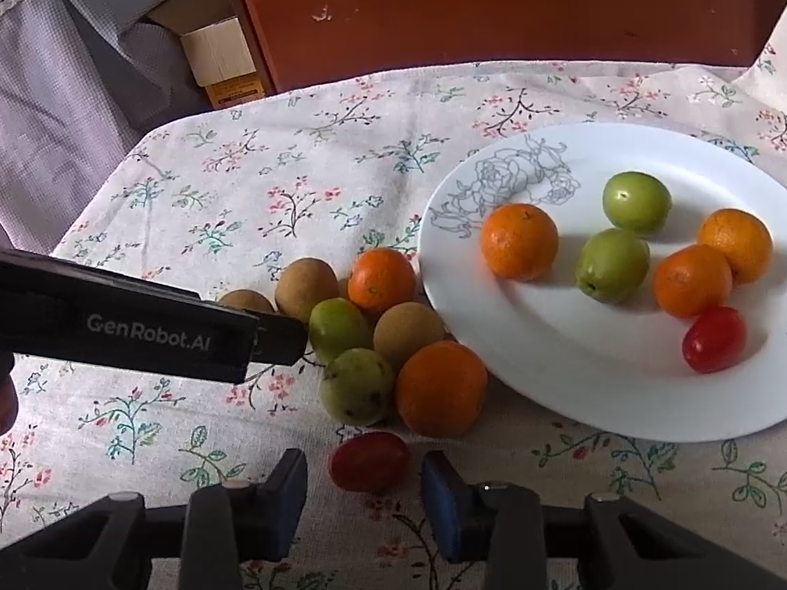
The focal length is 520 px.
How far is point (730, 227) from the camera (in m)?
0.17
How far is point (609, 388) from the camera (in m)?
0.16
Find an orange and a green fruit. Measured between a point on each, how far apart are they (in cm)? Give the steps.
Orange: at (519, 242), depth ≈ 19.6 cm
Green fruit: at (635, 199), depth ≈ 20.0 cm
Offset in the image plane ≈ 6.3 cm
Depth offset = 20.0 - 19.6 = 0.4 cm
Total distance = √(offset in the image plane² + depth offset²) = √(6.3² + 0.4²) = 6.3 cm
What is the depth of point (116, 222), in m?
0.34
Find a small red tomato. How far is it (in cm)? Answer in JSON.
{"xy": [715, 339], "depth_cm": 15.3}
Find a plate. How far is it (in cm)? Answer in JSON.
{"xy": [608, 367], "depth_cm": 17.3}
